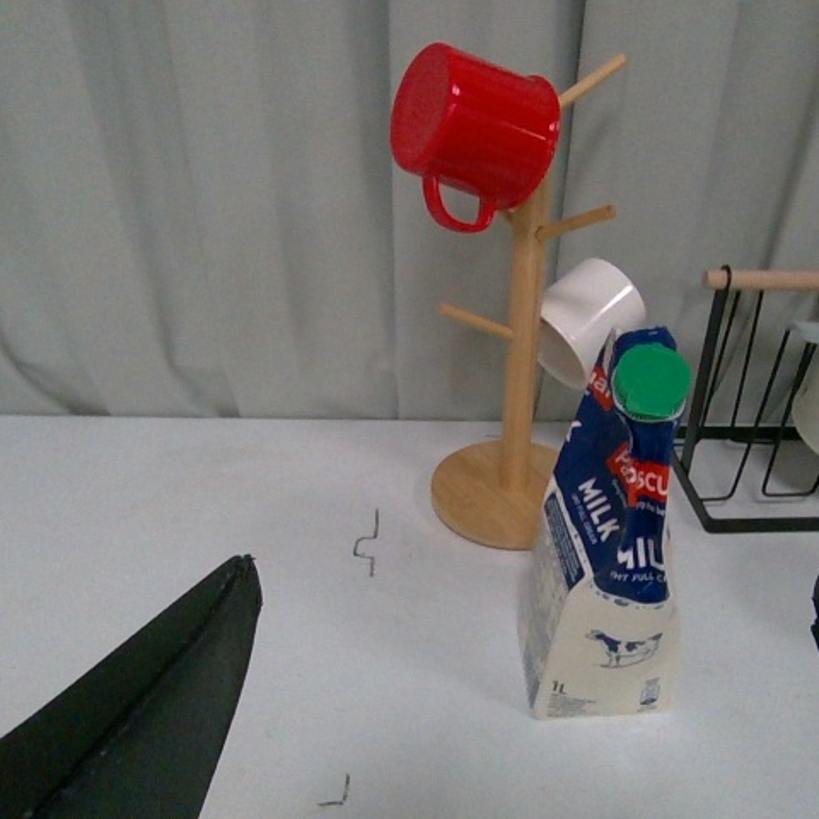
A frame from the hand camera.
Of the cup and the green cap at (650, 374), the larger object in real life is the cup.
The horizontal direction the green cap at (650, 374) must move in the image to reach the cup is left.
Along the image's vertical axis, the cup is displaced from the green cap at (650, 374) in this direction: up.
